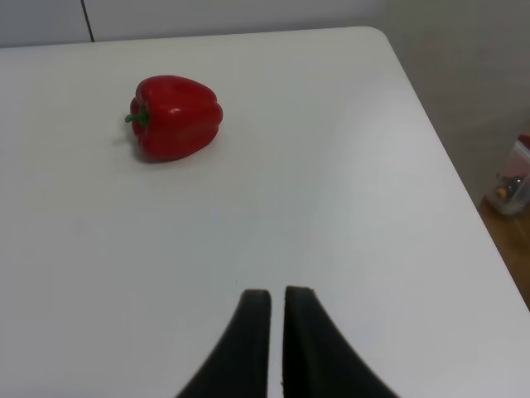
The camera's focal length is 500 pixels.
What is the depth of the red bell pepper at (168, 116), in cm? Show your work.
True size ≈ 9.0 cm
Opposite edges: (135, 135), (212, 92)
Size in pixels = √((212 − 135)² + (135 − 92)²) = 88 px
Depth = focal length × true size ÷ size in pixels = 500 × 9.0 ÷ 88 = 51.1 cm
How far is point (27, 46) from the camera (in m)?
0.642
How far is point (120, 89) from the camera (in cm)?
59.7
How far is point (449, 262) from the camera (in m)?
0.451
